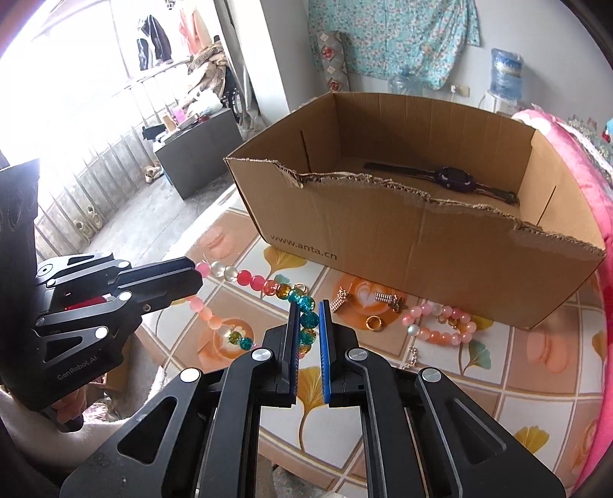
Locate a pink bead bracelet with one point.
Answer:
(441,326)

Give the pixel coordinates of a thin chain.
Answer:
(412,354)

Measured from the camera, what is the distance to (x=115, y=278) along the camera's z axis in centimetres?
12.5

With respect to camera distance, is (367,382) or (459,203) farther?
(459,203)

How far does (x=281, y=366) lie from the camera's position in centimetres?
7.8

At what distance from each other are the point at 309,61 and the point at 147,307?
6.564ft

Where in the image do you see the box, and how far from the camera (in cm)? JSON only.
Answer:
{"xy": [422, 249], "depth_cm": 16.2}

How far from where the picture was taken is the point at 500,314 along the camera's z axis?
0.549 feet

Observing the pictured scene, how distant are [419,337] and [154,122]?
102.94 inches

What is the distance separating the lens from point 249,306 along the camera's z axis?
9.51 inches

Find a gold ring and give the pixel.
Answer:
[374, 324]

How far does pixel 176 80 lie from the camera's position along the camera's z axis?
63.20 inches

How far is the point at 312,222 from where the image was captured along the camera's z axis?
20.1cm

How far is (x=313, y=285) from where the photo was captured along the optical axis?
0.804 feet

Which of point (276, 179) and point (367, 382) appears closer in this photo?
point (367, 382)

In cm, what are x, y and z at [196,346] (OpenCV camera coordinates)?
(-12.6, 10.0, 21.7)

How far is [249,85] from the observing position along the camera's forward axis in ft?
4.549

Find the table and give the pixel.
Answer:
(536, 391)

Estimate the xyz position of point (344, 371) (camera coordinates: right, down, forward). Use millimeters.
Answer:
(11, 42, 76)

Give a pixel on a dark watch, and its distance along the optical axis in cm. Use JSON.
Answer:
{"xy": [452, 178], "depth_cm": 29.0}

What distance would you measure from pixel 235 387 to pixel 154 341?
0.810 ft

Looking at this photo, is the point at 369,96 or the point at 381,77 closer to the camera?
the point at 369,96

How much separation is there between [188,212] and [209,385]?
1.441 metres
